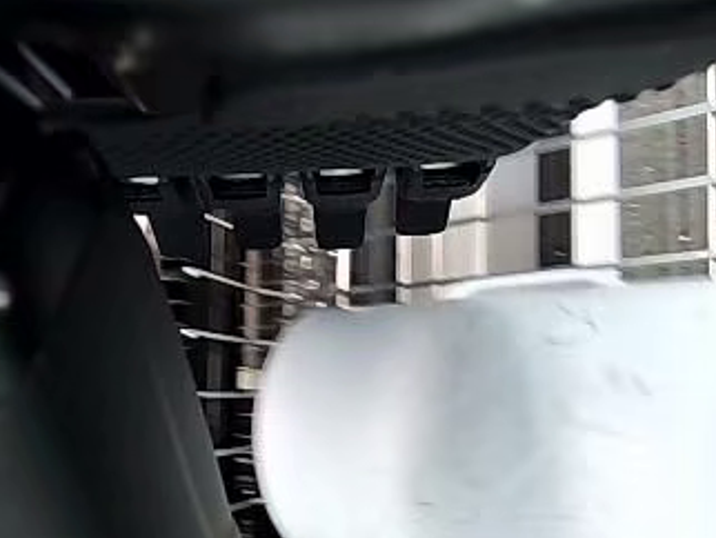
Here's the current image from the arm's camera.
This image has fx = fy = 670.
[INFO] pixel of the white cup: 525,439
